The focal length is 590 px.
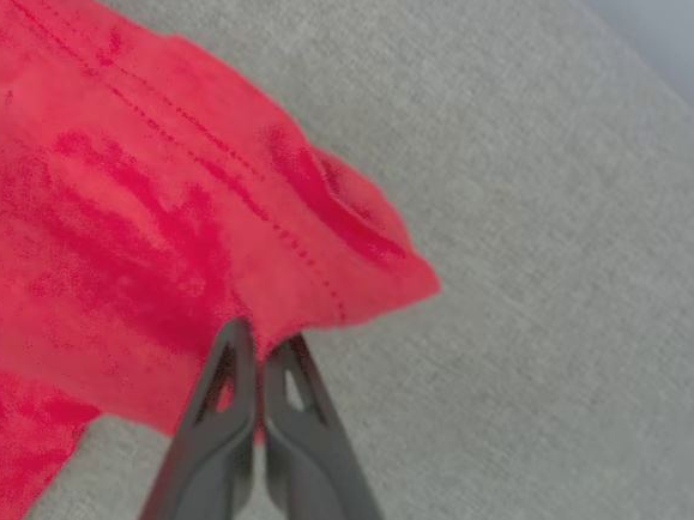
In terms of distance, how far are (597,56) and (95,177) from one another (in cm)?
19.3

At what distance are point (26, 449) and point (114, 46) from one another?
129 mm

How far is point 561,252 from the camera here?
0.754ft

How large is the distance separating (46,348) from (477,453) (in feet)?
0.500

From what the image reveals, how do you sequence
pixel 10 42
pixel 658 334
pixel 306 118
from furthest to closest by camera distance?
pixel 658 334 > pixel 306 118 > pixel 10 42

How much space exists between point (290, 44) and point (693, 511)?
23.7cm

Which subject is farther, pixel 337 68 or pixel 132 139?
pixel 337 68

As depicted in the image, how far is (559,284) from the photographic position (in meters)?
0.229

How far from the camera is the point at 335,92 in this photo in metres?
0.206

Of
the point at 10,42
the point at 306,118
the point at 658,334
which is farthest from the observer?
the point at 658,334

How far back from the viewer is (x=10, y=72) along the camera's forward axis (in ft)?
0.538

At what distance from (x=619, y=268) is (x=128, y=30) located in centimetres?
19.4

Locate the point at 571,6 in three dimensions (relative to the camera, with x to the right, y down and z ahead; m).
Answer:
(0.084, -0.097, 0.244)

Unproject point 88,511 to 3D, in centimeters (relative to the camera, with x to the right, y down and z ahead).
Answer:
(-8.3, 8.1, 17.3)

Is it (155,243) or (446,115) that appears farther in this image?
(446,115)

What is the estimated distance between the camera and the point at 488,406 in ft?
0.711

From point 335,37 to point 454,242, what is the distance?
82 millimetres

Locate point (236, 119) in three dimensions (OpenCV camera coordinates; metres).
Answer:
(-0.033, -0.042, 0.174)

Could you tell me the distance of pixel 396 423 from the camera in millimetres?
205

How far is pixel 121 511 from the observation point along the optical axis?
0.176m

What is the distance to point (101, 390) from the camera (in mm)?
172

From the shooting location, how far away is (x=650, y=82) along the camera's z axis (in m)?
0.253
